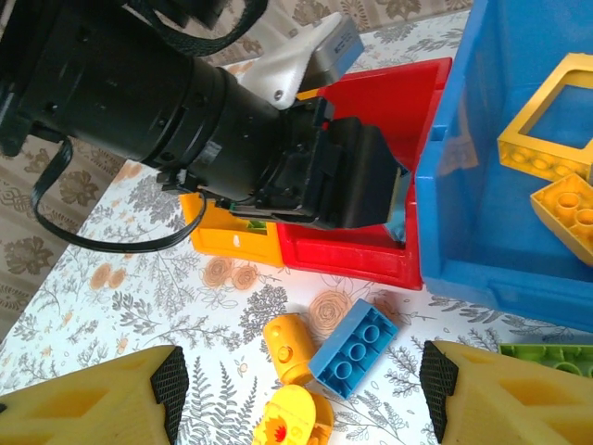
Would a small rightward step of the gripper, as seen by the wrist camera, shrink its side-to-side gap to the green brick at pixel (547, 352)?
Yes
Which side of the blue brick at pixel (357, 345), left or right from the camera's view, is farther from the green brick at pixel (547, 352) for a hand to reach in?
Left
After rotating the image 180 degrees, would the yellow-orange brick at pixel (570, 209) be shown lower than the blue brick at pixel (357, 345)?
Yes
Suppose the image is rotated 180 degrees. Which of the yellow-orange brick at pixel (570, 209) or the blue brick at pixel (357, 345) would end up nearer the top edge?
The blue brick
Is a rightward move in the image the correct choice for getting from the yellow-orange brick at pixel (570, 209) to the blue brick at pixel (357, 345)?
No
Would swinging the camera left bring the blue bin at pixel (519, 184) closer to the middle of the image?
No
